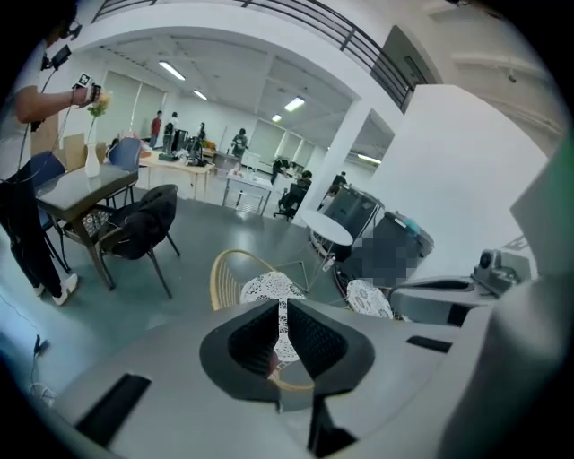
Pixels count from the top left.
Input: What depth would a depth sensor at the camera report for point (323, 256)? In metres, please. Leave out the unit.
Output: 1.96
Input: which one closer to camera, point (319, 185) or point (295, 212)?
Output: point (319, 185)
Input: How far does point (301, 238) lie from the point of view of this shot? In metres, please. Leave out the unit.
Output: 2.16
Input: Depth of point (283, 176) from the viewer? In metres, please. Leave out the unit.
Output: 4.90
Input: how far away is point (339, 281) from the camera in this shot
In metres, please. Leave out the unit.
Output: 1.52
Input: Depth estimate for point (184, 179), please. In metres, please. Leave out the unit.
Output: 2.73
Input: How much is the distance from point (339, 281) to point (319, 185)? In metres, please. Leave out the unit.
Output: 1.49
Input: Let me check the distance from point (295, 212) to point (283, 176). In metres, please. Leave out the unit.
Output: 2.65
